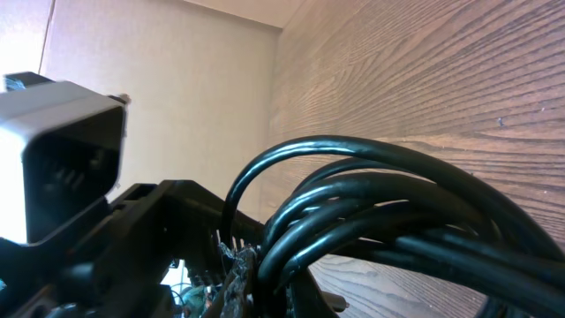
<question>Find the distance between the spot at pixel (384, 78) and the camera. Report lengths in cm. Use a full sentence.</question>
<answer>In this image, the depth of the spot at pixel (384, 78) is roughly 37.4 cm.</answer>
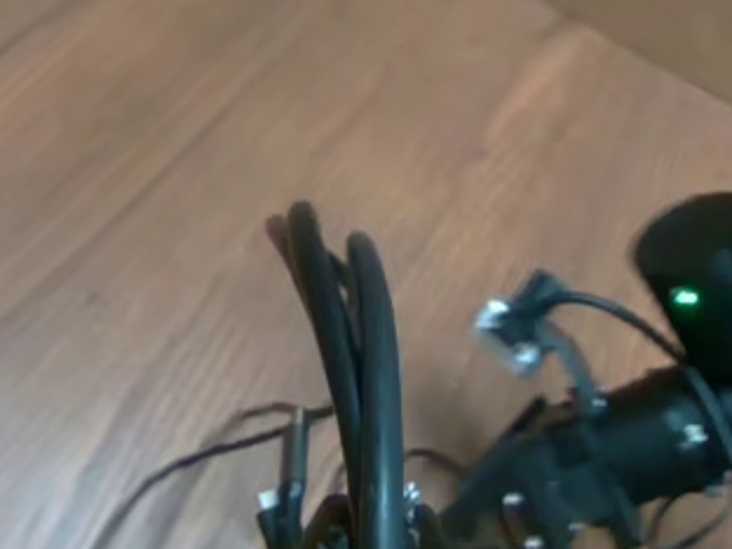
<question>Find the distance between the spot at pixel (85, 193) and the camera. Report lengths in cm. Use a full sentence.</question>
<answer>In this image, the depth of the spot at pixel (85, 193) is roughly 57.2 cm.</answer>
